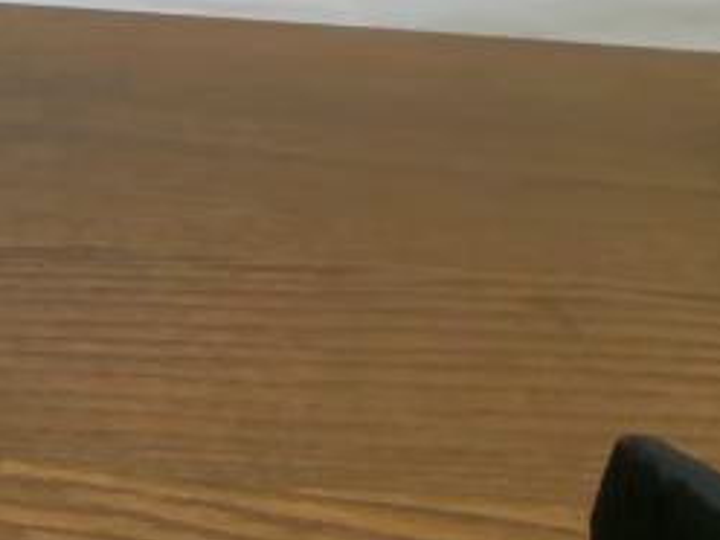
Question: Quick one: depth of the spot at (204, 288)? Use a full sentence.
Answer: The spot at (204, 288) appears at a camera distance of 39.4 cm.

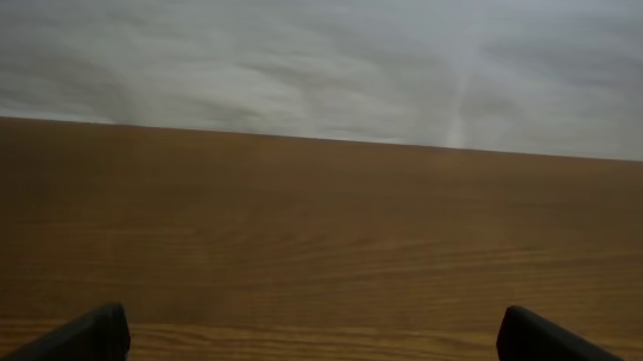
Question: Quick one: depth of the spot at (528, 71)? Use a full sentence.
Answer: The spot at (528, 71) appears at a camera distance of 61.2 cm.

